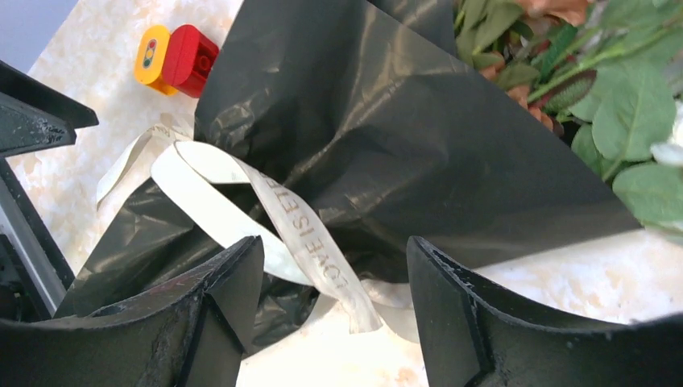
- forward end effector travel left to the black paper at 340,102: 10.4 centimetres
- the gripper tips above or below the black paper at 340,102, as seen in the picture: below
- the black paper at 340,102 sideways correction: right by 0.3 centimetres
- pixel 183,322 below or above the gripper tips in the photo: below
